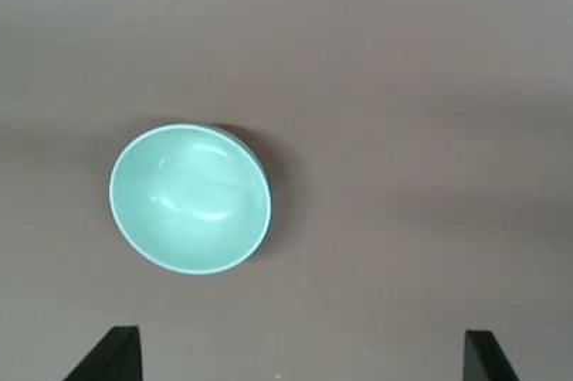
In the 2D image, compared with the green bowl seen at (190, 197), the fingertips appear lower.
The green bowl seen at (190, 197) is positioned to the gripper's left.
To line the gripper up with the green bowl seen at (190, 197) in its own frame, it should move 12.6 cm to the left and 3.0 cm down.
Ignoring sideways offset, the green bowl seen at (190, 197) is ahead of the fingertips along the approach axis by 33.9 cm.
